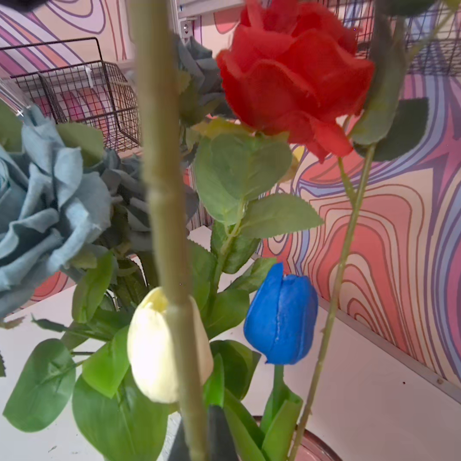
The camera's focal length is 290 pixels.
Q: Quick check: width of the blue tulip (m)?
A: The true width of the blue tulip is 0.033 m.
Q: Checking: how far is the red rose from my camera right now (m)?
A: The red rose sits 0.118 m from the camera.
